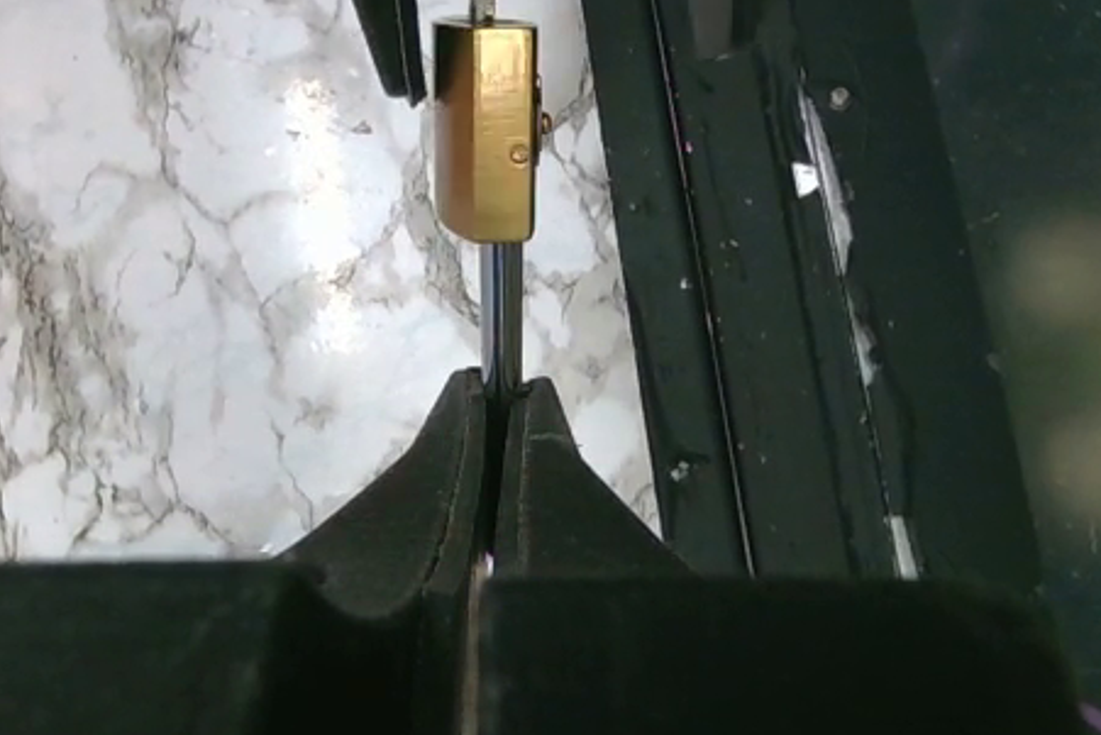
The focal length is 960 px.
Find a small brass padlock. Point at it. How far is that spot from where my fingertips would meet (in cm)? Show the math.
Where the fingertips would meet: pixel (507, 401), depth ≈ 14.9 cm
Small brass padlock: pixel (484, 59), depth ≈ 11.1 cm
Forward = object depth - fingertip depth = 11.1 - 14.9 = -3.8 cm
Right of the fingertips ≈ -0.1 cm
Down from the fingertips ≈ -4.4 cm
Distance = √(forward² + right² + down²) = √((-3.8)² + (-0.1)² + (-4.4)²) = 5.8 cm
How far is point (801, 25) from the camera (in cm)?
45.6
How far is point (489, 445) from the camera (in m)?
0.119
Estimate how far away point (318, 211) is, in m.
0.429
